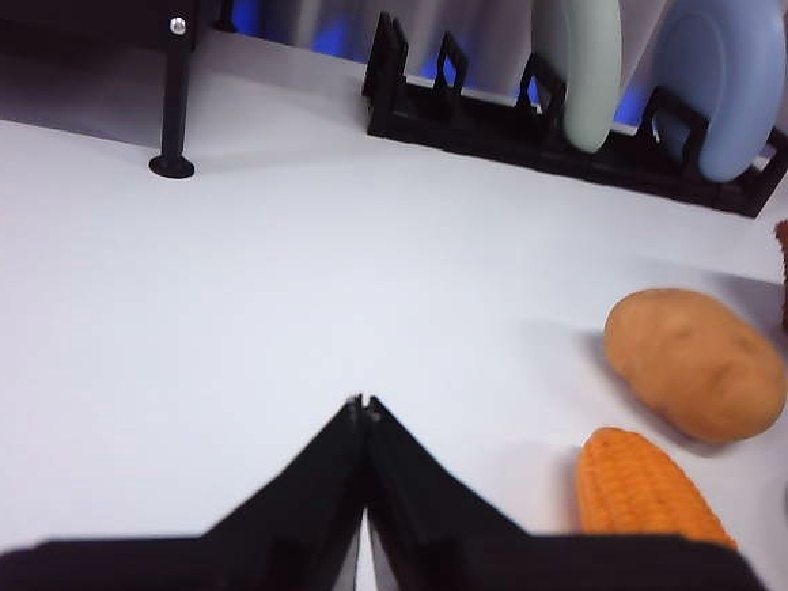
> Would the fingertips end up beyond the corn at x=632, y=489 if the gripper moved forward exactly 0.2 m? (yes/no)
yes
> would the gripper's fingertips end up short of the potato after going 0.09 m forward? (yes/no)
yes
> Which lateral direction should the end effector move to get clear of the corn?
left
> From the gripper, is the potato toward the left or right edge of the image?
right
